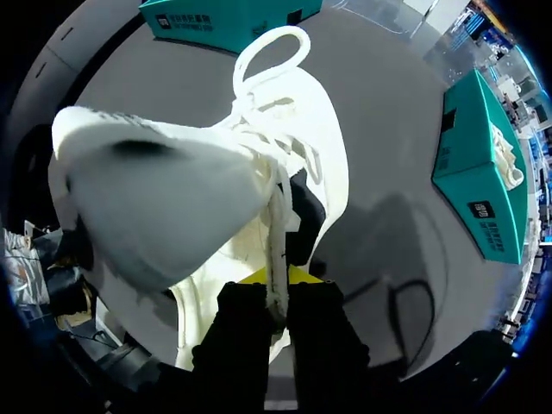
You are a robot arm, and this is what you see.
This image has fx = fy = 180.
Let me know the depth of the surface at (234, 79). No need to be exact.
Its depth is about 253 mm.
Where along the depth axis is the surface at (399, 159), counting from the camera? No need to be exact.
The depth is 246 mm.
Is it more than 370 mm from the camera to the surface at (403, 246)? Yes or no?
no
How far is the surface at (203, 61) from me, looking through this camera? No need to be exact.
That's 261 mm.
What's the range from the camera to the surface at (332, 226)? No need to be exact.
About 237 mm from the camera.
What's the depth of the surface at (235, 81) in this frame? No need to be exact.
The camera is 252 mm from the surface at (235, 81).
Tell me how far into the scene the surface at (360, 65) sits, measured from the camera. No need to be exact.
Maybe 263 mm.
